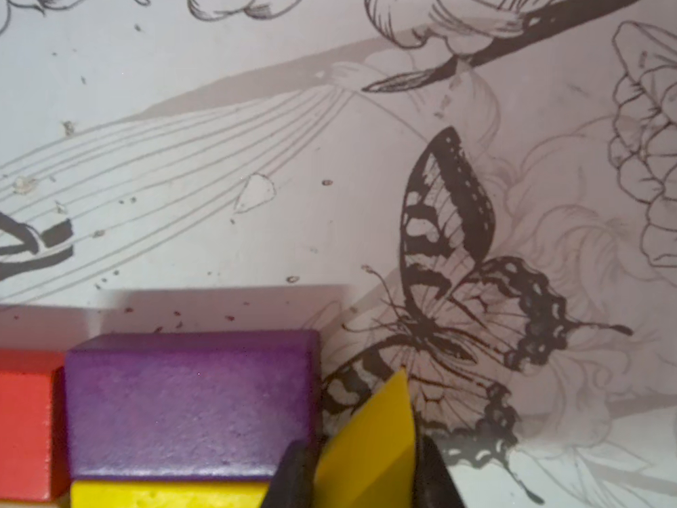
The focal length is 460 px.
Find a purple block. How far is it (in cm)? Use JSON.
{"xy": [183, 405], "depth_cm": 10.7}
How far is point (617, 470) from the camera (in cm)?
11.5
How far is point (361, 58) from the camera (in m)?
0.12
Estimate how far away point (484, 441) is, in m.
0.12
